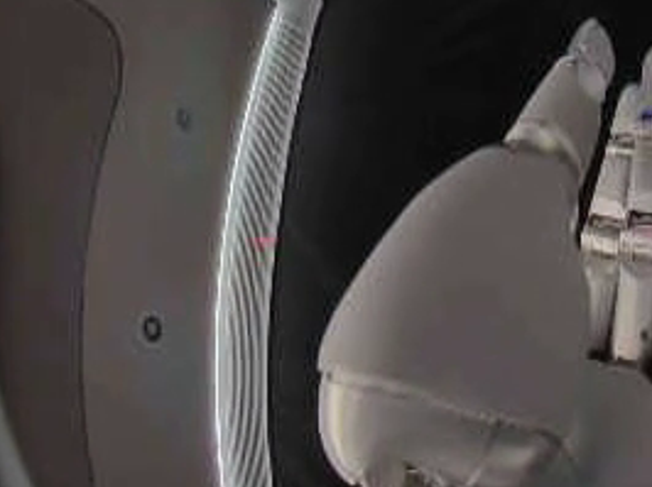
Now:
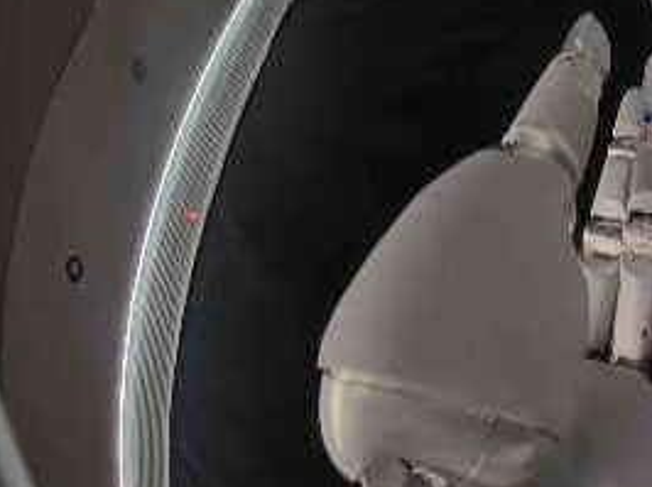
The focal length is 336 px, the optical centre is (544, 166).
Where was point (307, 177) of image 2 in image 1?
[365, 168]
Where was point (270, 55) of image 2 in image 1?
[307, 66]
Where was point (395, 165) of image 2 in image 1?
[452, 131]
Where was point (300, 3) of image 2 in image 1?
[328, 8]
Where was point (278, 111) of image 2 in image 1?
[325, 115]
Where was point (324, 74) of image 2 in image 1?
[365, 67]
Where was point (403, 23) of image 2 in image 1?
out of view
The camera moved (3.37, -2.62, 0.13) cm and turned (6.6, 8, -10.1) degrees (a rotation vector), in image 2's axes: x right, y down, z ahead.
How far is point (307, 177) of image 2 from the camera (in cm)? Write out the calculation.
Match in image 1: (365, 168)
Lens distortion: too large to triangulate
Estimated depth ≈ 84.5 cm
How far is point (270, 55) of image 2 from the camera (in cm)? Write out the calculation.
Match in image 1: (307, 66)
Lens distortion: too large to triangulate
Estimated depth ≈ 115.8 cm
